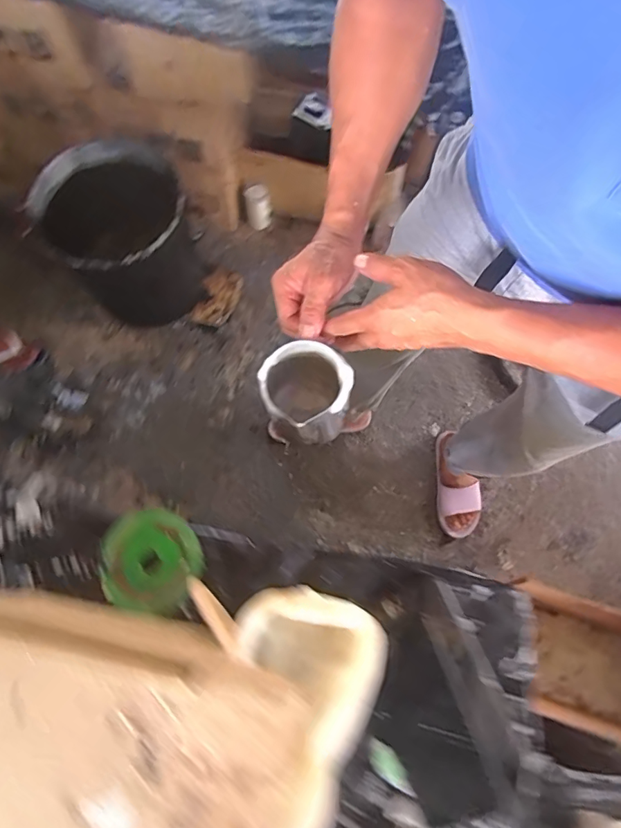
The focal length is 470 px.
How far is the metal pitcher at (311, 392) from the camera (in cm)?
49.2
